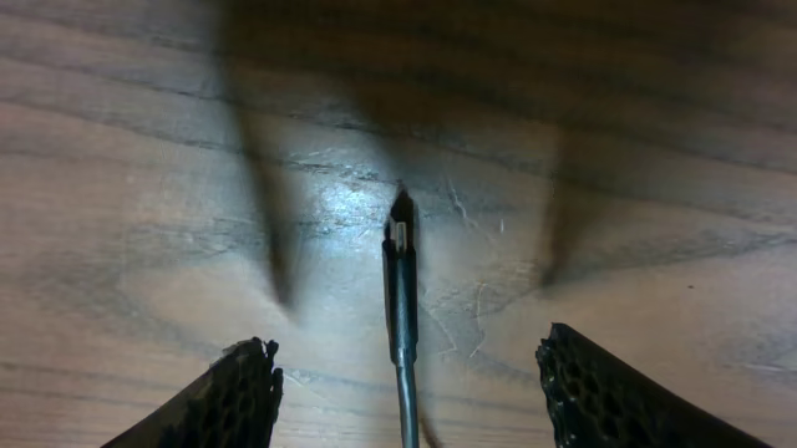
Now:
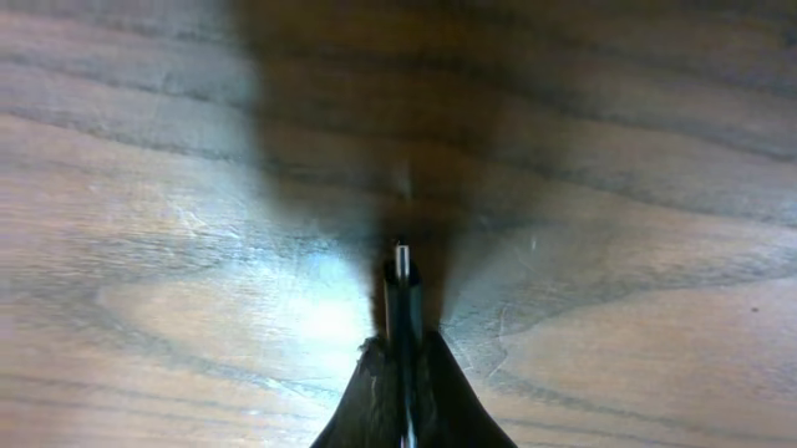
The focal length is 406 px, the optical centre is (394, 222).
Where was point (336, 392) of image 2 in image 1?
[330, 377]
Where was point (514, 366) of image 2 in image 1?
[492, 347]
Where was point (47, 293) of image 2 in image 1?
[74, 278]
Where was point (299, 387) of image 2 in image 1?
[296, 373]
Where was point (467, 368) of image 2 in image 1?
[451, 350]
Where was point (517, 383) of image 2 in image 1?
[495, 365]
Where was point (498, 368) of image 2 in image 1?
[477, 349]
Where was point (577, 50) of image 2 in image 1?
[526, 66]
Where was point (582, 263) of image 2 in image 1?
[543, 245]
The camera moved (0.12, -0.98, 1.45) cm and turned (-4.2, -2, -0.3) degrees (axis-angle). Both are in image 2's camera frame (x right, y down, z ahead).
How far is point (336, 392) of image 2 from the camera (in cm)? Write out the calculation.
Match in image 1: (330, 377)
Lens distortion: small
Corrected for the turn = (330, 377) rotated by (4.2, 2, 0.3) degrees = (345, 343)
Disparity in y = 343 - 392 = -49 px
Pixels from centre = 343 - 222 = 121 px
Depth = (focal length * move down - pixels from centre * move ahead) / disparity = (406 * (-0.98) - 121 * 1.45) / (-49) = (-397.88 - 175.45) / (-49) = -573.33 / (-49) = 11.7 cm
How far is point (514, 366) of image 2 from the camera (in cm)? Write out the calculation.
Match in image 1: (492, 347)
Lens distortion: small
Corrected for the turn = (492, 347) rotated by (4.2, 2, 0.3) degrees = (504, 317)
Disparity in y = 317 - 366 = -49 px
Pixels from centre = 317 - 222 = 95 px
Depth = (focal length * move down - pixels from centre * move ahead) / disparity = (406 * (-0.98) - 95 * 1.45) / (-49) = (-397.88 - 137.75) / (-49) = -535.63 / (-49) = 10.9 cm
